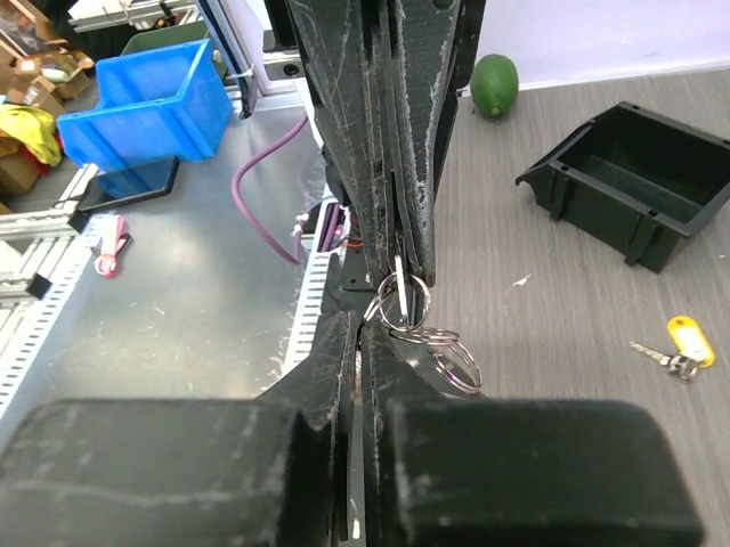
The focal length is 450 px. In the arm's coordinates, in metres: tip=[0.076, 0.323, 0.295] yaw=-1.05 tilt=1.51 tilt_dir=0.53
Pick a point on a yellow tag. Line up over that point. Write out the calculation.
Yellow tag: pixel (682, 343)
Spot straight below the gripper: (434, 488)
Gap right in the image ≈ 0.226 m
Gap up in the image ≈ 0.105 m
Image right, in the arm's axes = (cos(yaw), sin(yaw)) = (cos(-1.05), sin(-1.05)) = (0.498, -0.867)
Image up, in the arm's axes = (-sin(yaw), cos(yaw)) = (0.867, 0.498)
Move = gap right × image right + gap up × image up = 0.226 × (0.498, -0.867) + 0.105 × (0.867, 0.498) = (0.204, -0.144) m
New position = tip + move = (0.076, 0.323) + (0.204, -0.144) = (0.280, 0.179) m
Length of the move = √(0.204² + (-0.144)²) = 0.250 m
Lined up to begin with (within 0.02 m)? 0.250 ≥ 0.02, so no
